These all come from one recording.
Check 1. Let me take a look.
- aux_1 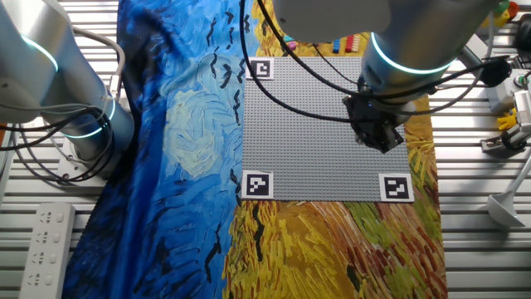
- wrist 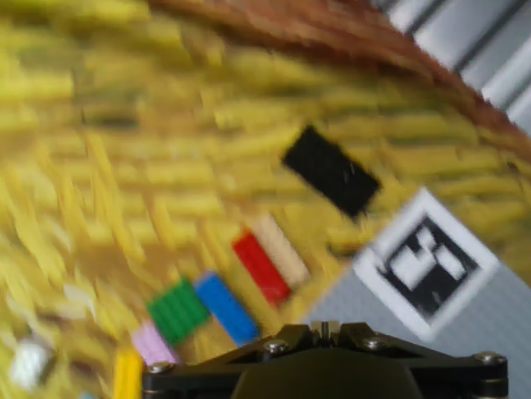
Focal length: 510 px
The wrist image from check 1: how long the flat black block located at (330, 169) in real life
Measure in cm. 6.3 centimetres.
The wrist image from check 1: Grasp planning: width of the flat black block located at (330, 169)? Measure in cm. 3.0 centimetres.
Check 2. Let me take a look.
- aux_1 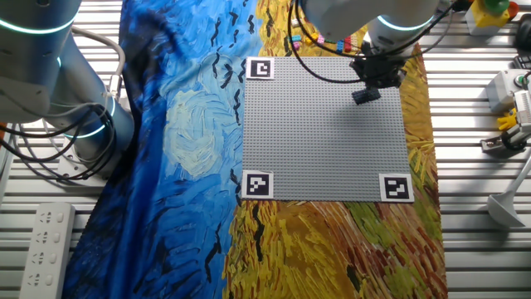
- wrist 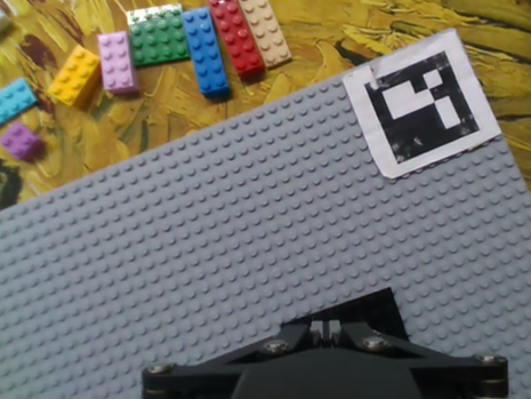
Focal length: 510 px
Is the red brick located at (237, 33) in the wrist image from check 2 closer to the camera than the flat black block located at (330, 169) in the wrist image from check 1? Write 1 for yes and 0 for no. 1
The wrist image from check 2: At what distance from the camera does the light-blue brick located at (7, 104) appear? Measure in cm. 29.4 centimetres.
